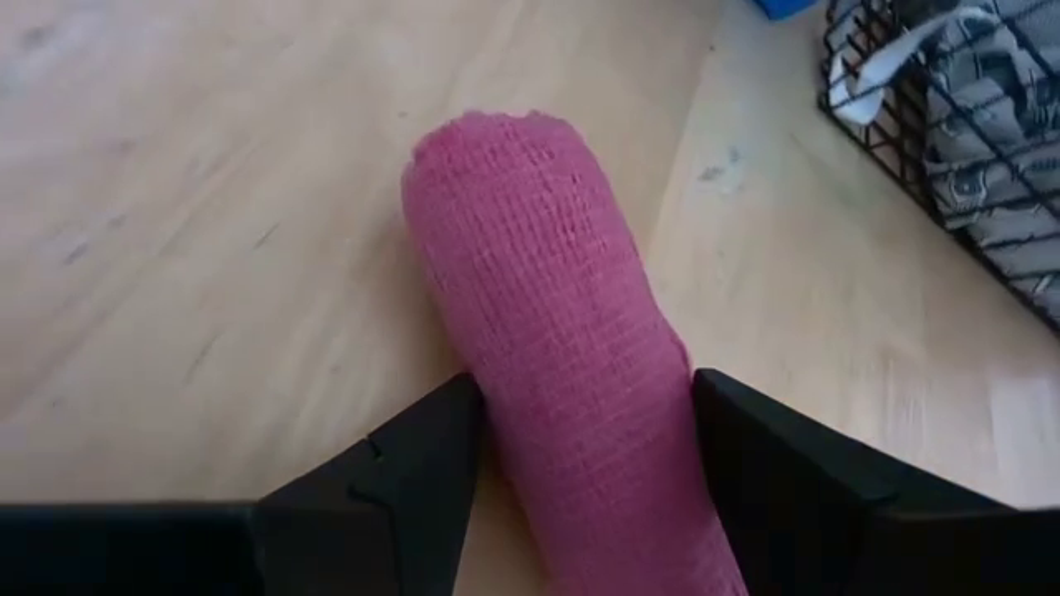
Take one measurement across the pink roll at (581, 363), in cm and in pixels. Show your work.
Physical size ≈ 3.8 cm
Opposite edges: (487, 401), (671, 328)
Size in pixels = sqrt((671 - 487)^2 + (401 - 328)^2) = 198 px
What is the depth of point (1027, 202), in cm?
23.8
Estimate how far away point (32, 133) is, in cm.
8.3
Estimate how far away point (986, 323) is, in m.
0.240
